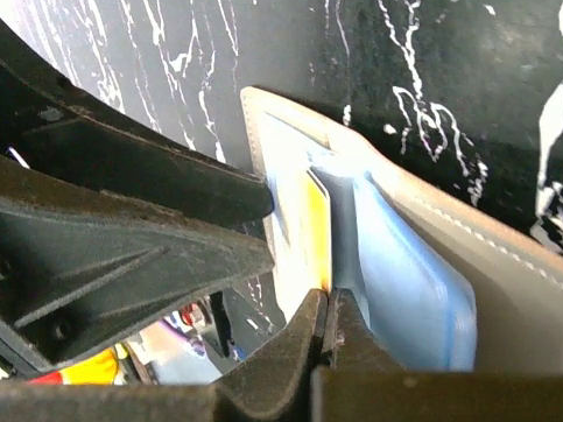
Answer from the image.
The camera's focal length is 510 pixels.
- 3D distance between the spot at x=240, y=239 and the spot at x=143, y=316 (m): 0.042
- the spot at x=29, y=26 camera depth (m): 0.496
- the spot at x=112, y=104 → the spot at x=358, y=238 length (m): 0.278
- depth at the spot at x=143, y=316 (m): 0.176
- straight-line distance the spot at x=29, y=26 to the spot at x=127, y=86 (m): 0.235
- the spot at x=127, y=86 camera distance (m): 0.323
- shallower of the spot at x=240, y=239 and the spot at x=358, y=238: spot at x=358, y=238
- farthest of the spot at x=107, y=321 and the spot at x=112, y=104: spot at x=112, y=104
